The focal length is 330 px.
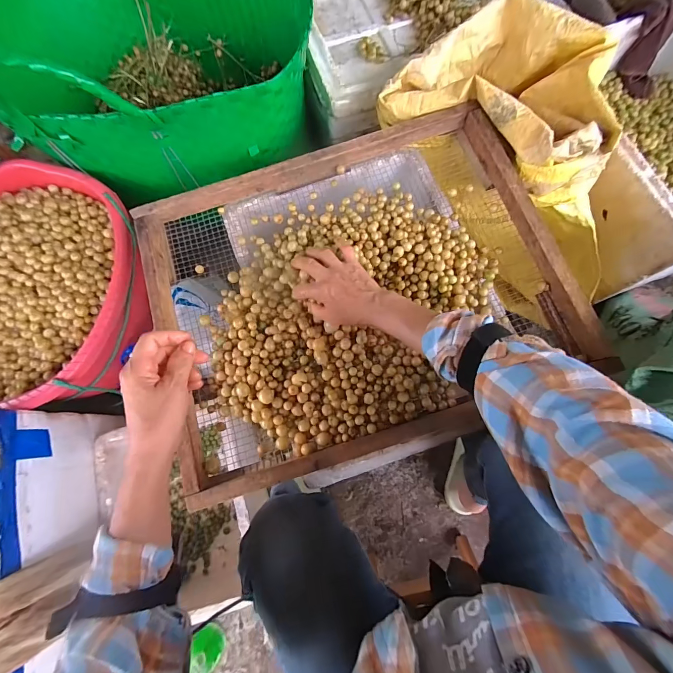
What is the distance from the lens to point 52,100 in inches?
26.87

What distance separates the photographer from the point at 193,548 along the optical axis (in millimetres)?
684

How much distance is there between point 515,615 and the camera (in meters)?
0.231

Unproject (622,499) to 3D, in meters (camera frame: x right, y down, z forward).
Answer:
(0.181, 0.103, 0.209)

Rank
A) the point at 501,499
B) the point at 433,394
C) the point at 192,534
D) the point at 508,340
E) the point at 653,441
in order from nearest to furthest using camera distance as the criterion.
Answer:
the point at 653,441, the point at 508,340, the point at 501,499, the point at 433,394, the point at 192,534

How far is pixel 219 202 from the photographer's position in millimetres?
533

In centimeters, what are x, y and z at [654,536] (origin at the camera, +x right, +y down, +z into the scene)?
(18.4, 11.5, 19.1)

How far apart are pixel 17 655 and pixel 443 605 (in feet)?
1.666

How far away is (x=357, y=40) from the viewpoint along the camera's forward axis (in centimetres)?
68.3

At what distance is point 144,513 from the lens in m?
0.282

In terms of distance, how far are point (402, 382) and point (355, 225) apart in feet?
0.811

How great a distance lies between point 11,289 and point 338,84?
0.706 m

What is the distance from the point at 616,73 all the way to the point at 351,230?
0.791 meters

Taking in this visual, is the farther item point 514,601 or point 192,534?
point 192,534

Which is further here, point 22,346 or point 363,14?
point 363,14

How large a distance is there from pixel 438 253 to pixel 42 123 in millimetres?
648

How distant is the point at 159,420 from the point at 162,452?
0.094 feet

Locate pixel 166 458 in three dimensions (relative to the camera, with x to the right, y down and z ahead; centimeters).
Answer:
(-15.5, 11.2, 30.2)

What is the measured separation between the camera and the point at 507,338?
1.083 ft

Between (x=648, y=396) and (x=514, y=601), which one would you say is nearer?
(x=514, y=601)

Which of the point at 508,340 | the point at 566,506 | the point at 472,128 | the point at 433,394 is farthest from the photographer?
the point at 472,128

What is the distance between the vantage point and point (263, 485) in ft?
1.368

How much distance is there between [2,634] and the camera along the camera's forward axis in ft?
1.277
